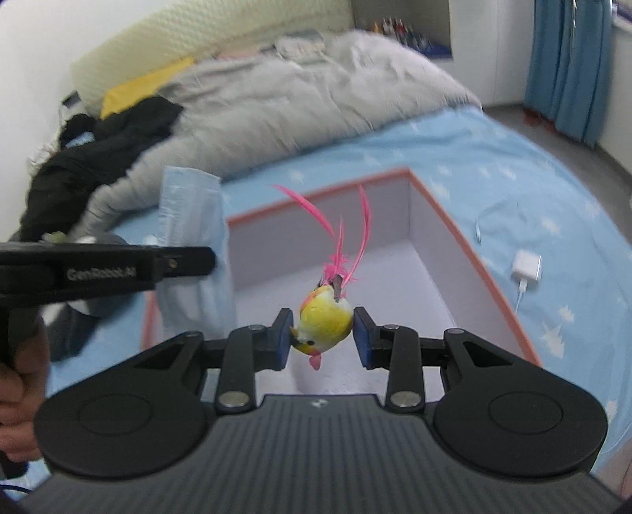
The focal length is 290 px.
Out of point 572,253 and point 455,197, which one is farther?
point 455,197

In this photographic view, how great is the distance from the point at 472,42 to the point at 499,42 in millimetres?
230

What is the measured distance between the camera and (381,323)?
318mm

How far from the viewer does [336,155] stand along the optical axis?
54.4 cm

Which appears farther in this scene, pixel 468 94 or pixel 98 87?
pixel 98 87

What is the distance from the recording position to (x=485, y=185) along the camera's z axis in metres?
0.434

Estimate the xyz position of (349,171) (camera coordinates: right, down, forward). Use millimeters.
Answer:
(50, -132, 513)

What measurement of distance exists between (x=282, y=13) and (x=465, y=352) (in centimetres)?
184.1

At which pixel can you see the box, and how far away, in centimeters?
(466,253), 22.8 centimeters

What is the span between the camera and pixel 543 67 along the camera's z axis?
4.108ft

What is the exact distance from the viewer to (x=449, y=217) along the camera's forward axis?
0.246m

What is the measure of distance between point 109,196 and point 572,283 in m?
0.839

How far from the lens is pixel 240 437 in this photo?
1.80 inches

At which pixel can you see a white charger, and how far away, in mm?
(525,269), 301 mm

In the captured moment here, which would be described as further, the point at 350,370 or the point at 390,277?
the point at 390,277

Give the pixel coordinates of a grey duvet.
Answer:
(277, 99)

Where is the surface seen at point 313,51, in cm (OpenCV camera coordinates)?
(-3.3, -74.0, 94.6)

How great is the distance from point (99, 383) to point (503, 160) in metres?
0.615

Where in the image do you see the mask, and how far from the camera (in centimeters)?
[192, 214], 18.0 centimeters

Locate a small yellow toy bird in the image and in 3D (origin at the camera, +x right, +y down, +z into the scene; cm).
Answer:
[325,321], at (0.2, 3.3, 12.2)

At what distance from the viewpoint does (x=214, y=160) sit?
0.521 meters

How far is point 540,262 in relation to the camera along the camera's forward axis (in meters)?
0.303
